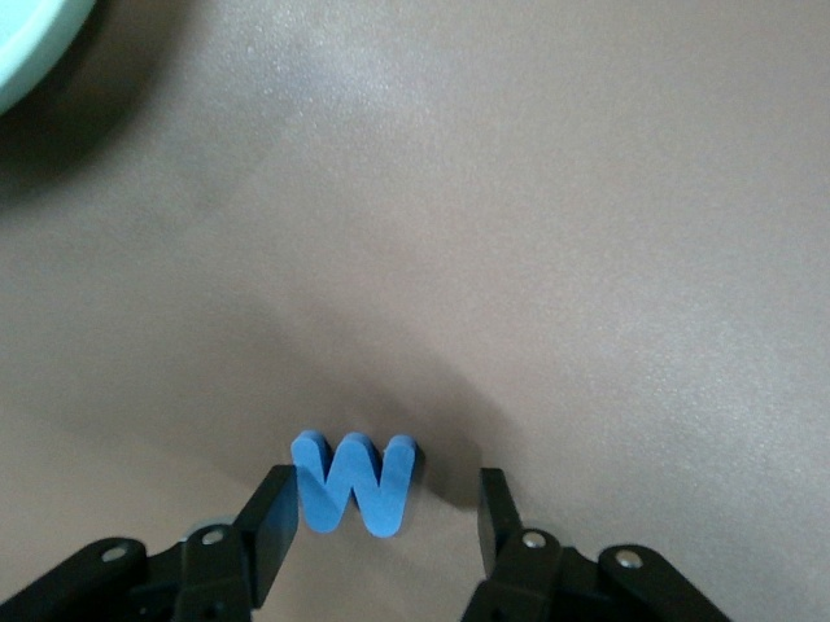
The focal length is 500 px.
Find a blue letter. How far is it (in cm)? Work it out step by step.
Position in the image: (327, 480)
Edges: (299, 481), (408, 487)
Apparent span = √((408 − 299)² + (487 − 481)²) = 109 px
Real span ≈ 3.4 cm
Depth = focal length × real span / apparent span = 500 × 3.4 / 109 = 15.6 cm
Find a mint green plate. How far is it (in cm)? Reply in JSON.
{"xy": [39, 29], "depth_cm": 12.0}
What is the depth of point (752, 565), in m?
0.16
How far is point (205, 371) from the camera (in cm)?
16.2
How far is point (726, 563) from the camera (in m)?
0.16
